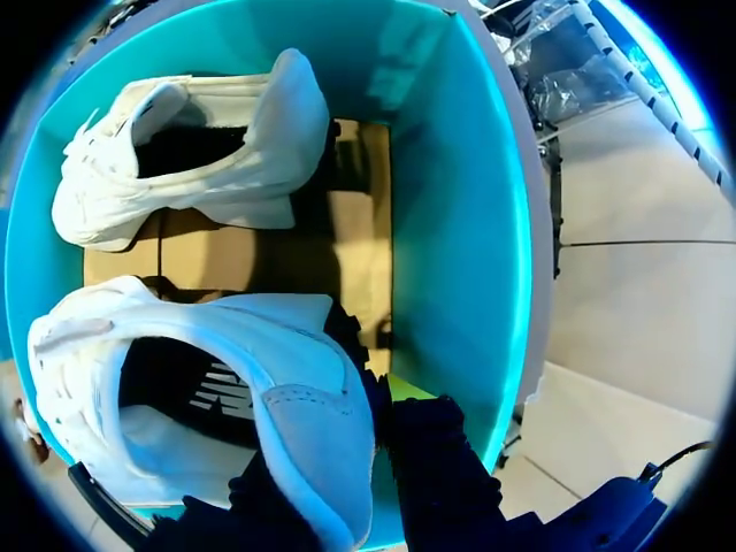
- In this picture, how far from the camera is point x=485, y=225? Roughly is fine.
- Approx. 9 cm.
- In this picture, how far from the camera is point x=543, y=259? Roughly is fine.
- Approx. 25 cm.
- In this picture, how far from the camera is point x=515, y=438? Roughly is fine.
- Approx. 117 cm.
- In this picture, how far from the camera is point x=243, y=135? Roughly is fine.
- Approx. 13 cm.
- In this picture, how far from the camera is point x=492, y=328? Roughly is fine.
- Approx. 8 cm.
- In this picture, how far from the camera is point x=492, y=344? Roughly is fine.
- Approx. 8 cm.
